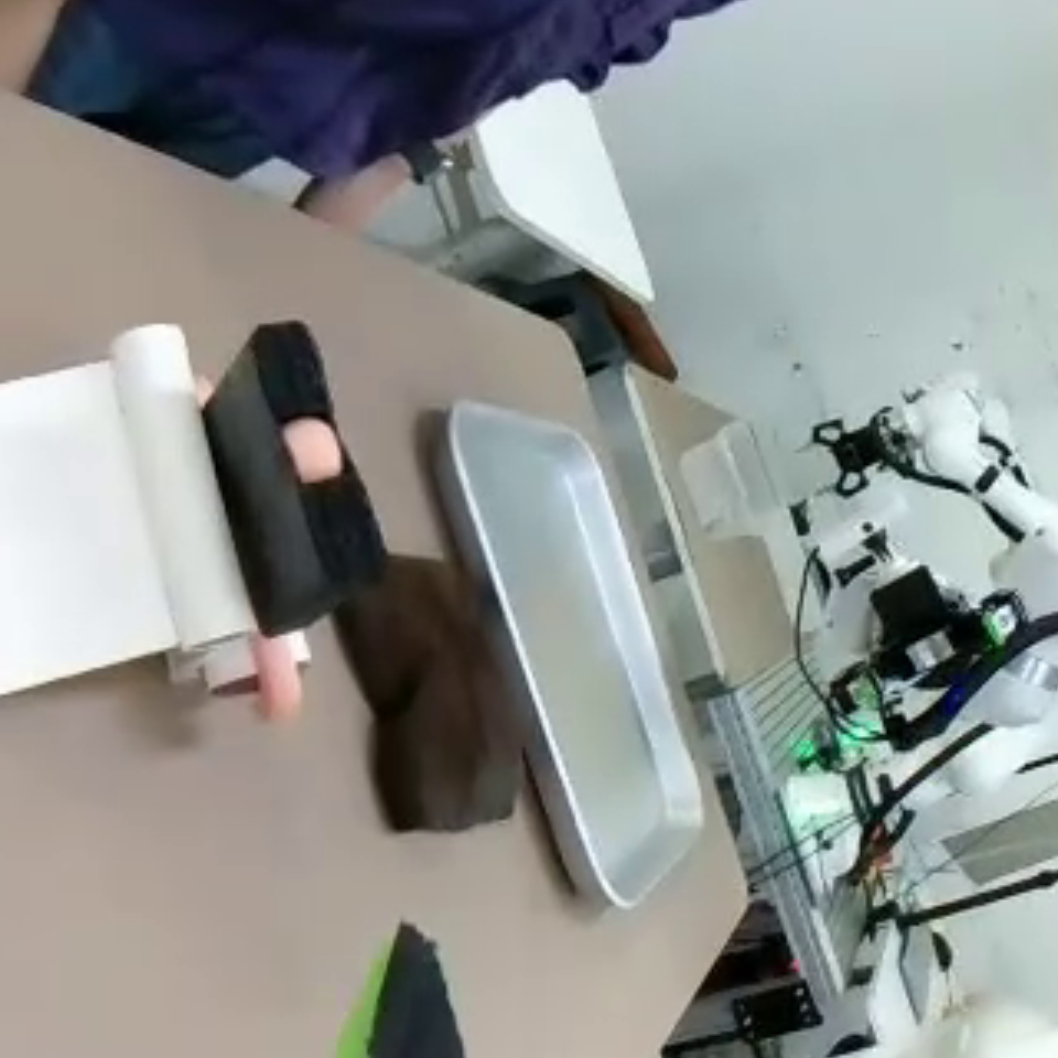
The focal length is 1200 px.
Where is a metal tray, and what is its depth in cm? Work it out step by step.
Location: (530, 504)
Opposite edges: (500, 412), (654, 886)
Apparent size = sqrt((654 - 500)^2 + (886 - 412)^2) = 498 px
Physical size ≈ 36.5 cm
Depth = focal length * physical size / apparent size = 1200 * 36.5 / 498 = 88.0 cm
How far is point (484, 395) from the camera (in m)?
0.910
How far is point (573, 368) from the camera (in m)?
1.168
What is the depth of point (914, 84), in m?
3.809
